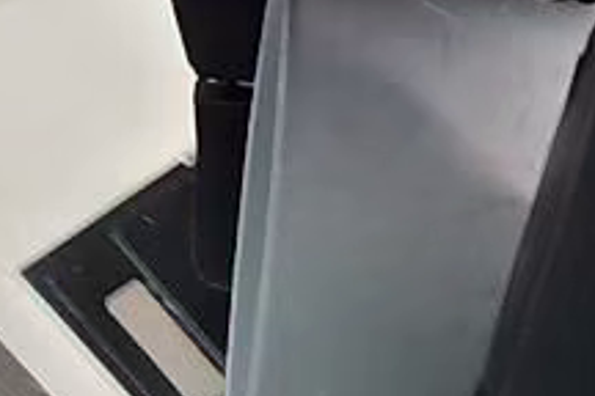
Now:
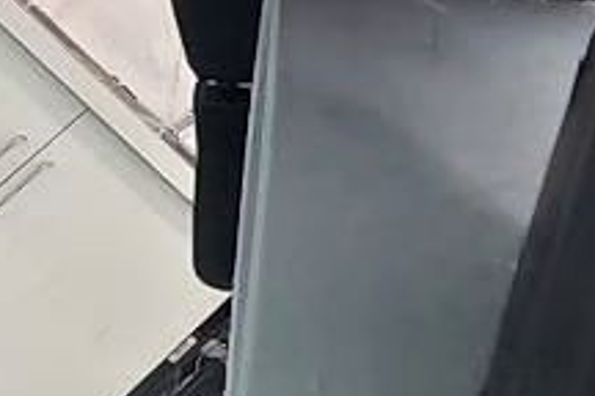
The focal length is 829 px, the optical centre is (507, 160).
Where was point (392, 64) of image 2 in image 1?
moved
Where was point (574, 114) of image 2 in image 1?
on the gripper
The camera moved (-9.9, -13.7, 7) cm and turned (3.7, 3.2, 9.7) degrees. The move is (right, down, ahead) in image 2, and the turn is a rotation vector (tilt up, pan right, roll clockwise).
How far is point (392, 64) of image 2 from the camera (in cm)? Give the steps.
Same point in image 1: it moved, so can't triangulate
Estimated depth ≈ 8.8 cm
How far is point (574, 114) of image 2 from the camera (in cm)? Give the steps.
Same point in image 1: it moves with the camera, so can't triangulate
Estimated depth ≈ 6.1 cm
